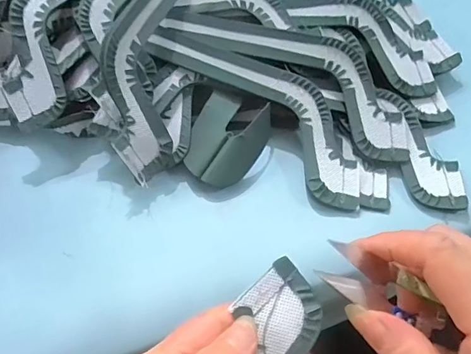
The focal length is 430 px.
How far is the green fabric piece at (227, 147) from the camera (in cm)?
32.5
